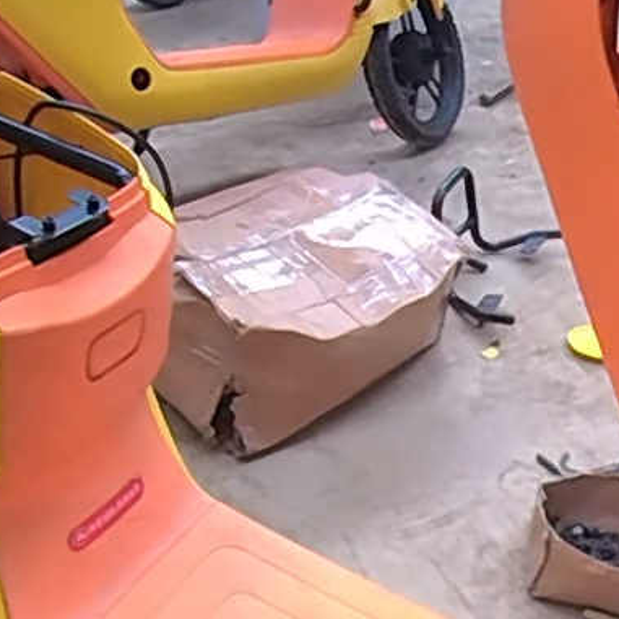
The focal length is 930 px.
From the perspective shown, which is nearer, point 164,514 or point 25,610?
point 25,610

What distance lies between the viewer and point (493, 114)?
1.96m

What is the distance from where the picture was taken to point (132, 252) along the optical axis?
657mm

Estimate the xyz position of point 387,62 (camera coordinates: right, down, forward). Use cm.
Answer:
(14.7, -46.4, 174.6)

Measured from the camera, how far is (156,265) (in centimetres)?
65.6

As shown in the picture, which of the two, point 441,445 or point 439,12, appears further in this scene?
point 439,12

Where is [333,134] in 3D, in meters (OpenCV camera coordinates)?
(0.048, -0.349, 1.847)

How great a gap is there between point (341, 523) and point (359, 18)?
2.902ft

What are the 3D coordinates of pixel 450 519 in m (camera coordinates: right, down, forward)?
(0.175, 0.260, 1.158)

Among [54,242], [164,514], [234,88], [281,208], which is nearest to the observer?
[54,242]

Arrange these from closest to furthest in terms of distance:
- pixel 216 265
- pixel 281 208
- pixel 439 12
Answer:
pixel 216 265 → pixel 281 208 → pixel 439 12

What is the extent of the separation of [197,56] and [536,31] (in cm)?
126.8

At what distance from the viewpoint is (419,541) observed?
1130 mm

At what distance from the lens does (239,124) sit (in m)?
1.81

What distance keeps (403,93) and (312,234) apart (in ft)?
2.01

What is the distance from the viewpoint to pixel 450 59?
5.910ft

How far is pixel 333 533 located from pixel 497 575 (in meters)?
0.20

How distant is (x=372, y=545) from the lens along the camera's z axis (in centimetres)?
112.0

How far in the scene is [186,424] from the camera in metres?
1.20

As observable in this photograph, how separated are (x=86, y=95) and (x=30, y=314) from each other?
0.92 metres

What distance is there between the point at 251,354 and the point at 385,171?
0.74 metres

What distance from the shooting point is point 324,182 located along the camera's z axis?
1.39 m

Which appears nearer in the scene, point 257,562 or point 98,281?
point 98,281
